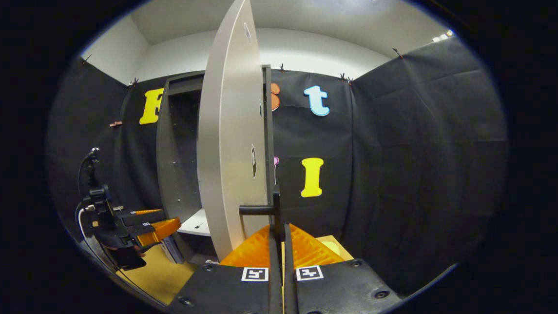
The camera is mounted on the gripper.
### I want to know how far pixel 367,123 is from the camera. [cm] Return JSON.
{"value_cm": 93.4}

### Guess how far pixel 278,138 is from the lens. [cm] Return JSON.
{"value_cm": 98.0}

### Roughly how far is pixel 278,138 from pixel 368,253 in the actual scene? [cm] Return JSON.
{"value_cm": 114.8}

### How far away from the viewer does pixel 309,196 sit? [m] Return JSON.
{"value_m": 1.022}

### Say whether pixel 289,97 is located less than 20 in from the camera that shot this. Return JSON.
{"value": false}

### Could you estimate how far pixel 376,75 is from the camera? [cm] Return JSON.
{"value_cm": 76.4}

